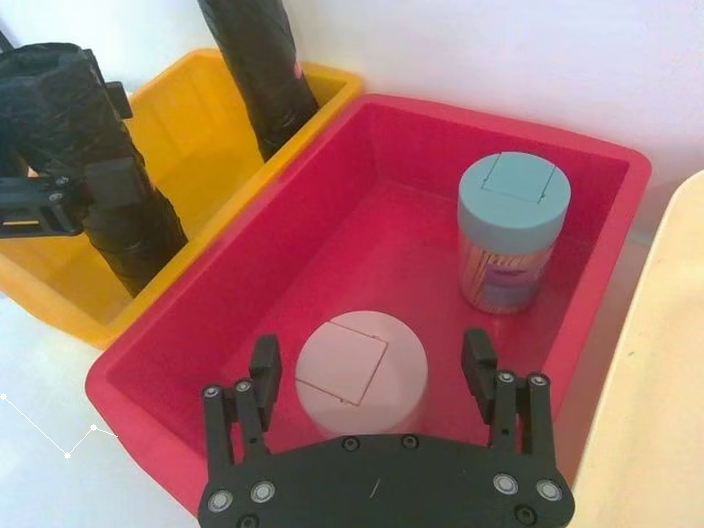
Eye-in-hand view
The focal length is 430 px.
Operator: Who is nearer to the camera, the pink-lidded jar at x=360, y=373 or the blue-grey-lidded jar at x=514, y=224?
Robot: pink-lidded jar
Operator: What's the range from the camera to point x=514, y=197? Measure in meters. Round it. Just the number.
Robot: 0.20
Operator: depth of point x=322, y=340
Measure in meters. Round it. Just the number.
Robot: 0.17
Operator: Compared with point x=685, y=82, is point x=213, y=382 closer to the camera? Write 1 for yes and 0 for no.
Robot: 0
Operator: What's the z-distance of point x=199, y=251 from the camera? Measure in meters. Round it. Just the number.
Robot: 0.23
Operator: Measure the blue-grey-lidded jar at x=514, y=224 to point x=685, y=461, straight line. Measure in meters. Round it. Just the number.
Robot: 0.14
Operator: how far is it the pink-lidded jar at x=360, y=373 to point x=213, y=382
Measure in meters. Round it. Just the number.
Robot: 0.14
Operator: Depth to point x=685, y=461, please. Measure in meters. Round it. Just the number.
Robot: 0.20
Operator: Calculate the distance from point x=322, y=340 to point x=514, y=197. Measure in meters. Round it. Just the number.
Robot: 0.11
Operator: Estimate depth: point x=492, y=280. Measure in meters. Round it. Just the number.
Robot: 0.22
